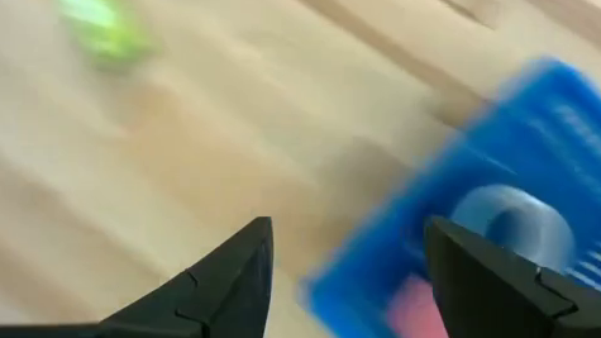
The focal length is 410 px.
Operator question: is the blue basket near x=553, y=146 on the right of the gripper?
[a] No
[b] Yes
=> b
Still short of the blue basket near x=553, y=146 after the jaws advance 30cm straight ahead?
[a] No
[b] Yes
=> a
